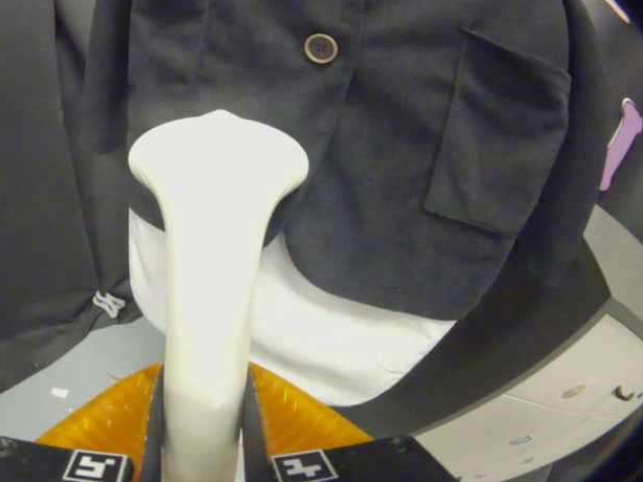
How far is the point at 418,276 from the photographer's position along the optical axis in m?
0.212

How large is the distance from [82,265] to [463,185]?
1.177m

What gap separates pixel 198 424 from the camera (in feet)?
0.328

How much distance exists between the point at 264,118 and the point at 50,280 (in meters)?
1.085

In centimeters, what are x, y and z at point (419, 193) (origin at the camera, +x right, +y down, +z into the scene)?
(6.0, -3.1, 19.6)

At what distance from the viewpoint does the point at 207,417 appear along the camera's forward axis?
0.335 ft

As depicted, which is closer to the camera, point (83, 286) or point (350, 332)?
point (350, 332)

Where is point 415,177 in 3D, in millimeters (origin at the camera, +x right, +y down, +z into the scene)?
(58, -41, 193)

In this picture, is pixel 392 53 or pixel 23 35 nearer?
pixel 392 53

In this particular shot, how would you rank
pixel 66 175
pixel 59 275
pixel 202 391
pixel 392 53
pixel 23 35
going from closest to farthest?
pixel 202 391 < pixel 392 53 < pixel 23 35 < pixel 66 175 < pixel 59 275

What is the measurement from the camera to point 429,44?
156 mm

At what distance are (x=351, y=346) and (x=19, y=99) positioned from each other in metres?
0.864

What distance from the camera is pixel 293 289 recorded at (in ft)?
0.794

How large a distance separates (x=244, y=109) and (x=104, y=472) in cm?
21.1

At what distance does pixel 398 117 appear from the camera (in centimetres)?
18.1

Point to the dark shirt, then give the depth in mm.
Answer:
(325, 60), 170 mm

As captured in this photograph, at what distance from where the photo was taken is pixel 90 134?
24.4cm

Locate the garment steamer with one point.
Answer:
[208, 290]

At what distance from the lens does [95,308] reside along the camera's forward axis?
109.7 centimetres
